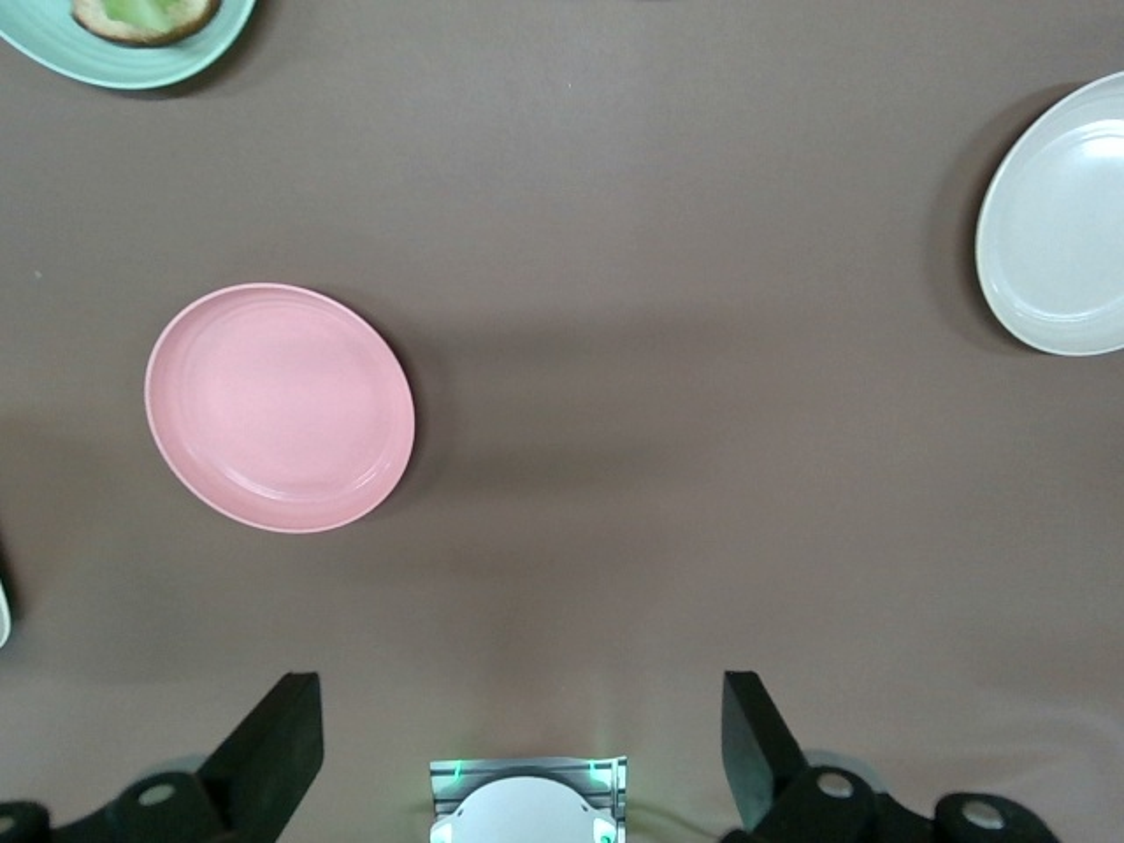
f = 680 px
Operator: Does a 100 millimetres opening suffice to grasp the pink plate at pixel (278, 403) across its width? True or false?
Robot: False
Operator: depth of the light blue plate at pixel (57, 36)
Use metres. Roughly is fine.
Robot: 0.43
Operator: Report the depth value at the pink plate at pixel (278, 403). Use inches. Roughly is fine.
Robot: 21
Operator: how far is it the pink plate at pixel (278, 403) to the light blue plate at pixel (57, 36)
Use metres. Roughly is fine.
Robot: 0.27
